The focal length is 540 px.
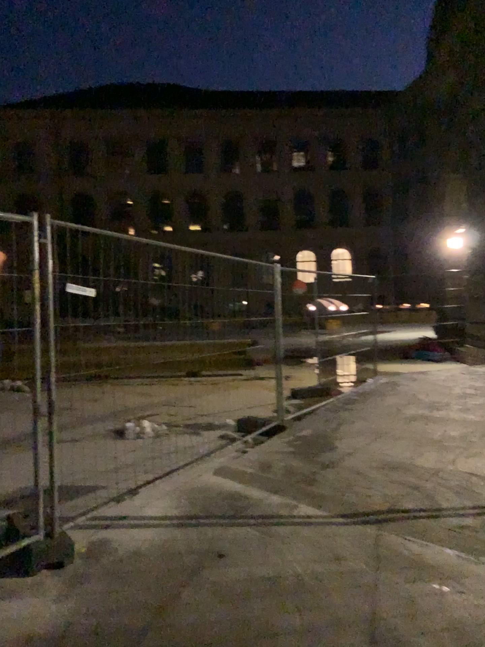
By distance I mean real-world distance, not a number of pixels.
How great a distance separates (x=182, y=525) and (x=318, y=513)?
0.95 meters

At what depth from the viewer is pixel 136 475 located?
3805 mm

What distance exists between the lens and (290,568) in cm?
295

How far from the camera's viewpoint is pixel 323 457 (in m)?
4.88

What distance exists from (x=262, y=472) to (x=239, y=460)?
33cm

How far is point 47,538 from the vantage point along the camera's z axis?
2994mm

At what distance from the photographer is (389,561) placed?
3.02m

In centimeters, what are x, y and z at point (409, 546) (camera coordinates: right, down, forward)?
(100, 136, 320)

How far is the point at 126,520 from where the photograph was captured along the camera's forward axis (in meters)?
3.59

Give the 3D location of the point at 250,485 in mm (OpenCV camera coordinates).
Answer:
(69, 1348, 4301)

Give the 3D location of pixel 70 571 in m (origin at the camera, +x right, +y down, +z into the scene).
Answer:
(-0.93, 1.39, 2.93)

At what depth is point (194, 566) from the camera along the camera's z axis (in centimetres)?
300

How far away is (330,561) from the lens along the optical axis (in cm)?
303

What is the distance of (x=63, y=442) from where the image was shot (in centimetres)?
316
